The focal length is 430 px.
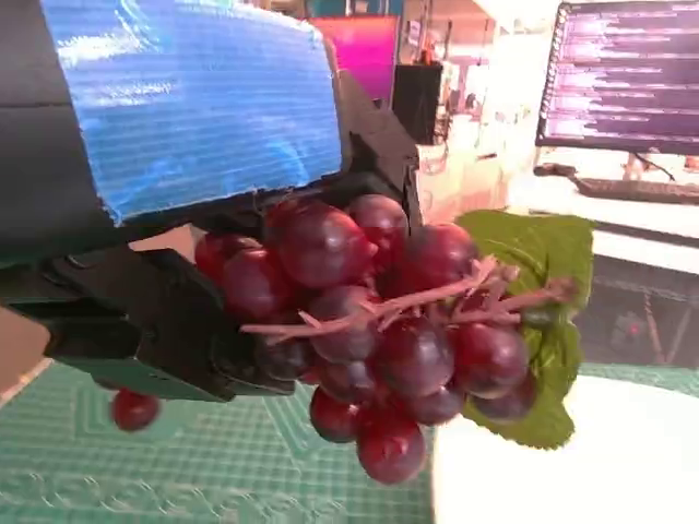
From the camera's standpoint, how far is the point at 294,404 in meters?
0.332

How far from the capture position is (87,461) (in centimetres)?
27.0

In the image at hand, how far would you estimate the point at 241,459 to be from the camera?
0.279 m

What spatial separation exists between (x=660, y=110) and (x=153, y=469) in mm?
1319

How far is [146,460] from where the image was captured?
27.3 cm

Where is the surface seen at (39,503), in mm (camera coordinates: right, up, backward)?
(-175, -136, -242)

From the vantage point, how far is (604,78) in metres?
1.074

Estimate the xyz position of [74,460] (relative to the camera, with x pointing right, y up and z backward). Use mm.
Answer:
(-174, -125, -270)

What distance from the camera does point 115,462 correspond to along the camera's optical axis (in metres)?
0.271

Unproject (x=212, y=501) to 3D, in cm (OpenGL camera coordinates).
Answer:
(-7.9, -13.8, -24.8)

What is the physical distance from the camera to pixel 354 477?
0.270m

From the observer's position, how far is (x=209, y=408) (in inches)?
12.63

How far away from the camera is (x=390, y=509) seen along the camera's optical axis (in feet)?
0.819
